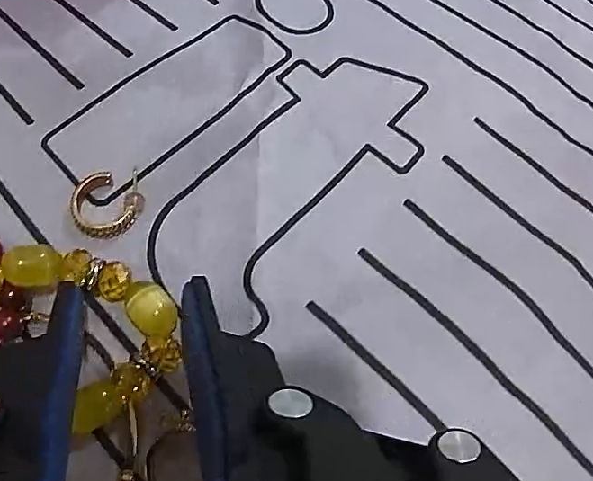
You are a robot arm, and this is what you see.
### If I'm looking through this camera, how far away is the surface at column 177, row 261? A rough figure will do. Answer in a sentence.
From the viewpoint of this photo, the surface at column 177, row 261 is 0.13 m away.

### How far into the scene is the surface at column 107, row 36, counting from the camera? A rough figure will do. Answer in a sentence.
The surface at column 107, row 36 has a depth from the camera of 0.16 m.

### Does the surface at column 282, row 66 sit beyond the 0.1 m mark from the camera?
yes

### what depth is the surface at column 465, row 140 at
A rough figure will do. Answer in a sentence.
The surface at column 465, row 140 has a depth from the camera of 0.16 m.

### What distance is the surface at column 280, row 378 from the camera at? A rough figure will do. Answer in a sentence.
From where the picture was taken, the surface at column 280, row 378 is about 0.10 m away.

### Can you tell how far the surface at column 120, row 276 is from the camera? A rough figure will do. Answer in a sentence.
The z-distance from the camera to the surface at column 120, row 276 is 0.13 m.

